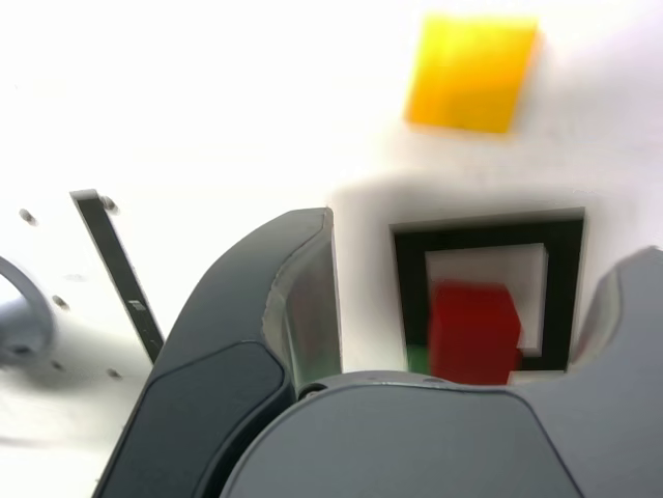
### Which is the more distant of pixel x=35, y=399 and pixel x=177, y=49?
pixel x=35, y=399

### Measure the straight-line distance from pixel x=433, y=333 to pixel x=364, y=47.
5.7 inches

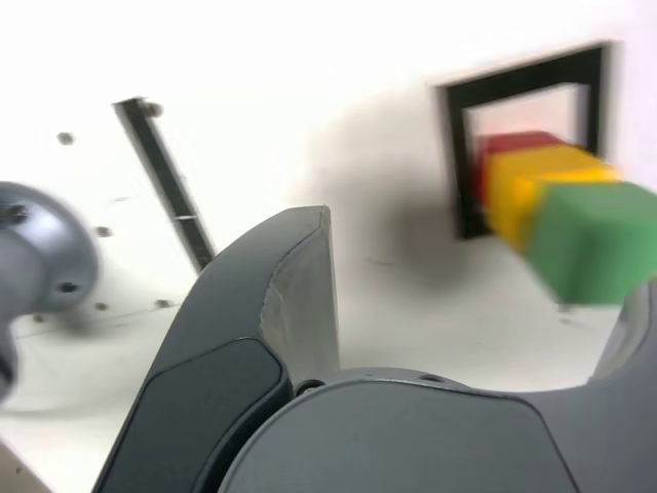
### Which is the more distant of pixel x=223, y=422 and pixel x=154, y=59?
pixel x=154, y=59

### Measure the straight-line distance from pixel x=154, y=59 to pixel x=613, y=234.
9.6 inches

